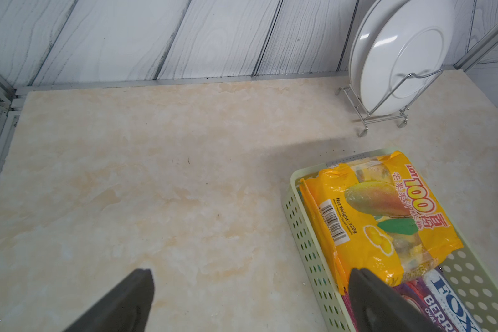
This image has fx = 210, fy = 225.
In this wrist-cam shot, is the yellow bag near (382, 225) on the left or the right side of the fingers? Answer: Right.
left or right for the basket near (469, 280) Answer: Right.
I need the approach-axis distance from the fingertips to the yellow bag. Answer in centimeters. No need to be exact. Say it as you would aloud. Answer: Twelve centimetres.
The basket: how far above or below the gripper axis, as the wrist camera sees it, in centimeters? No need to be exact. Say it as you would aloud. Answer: Seventeen centimetres down.
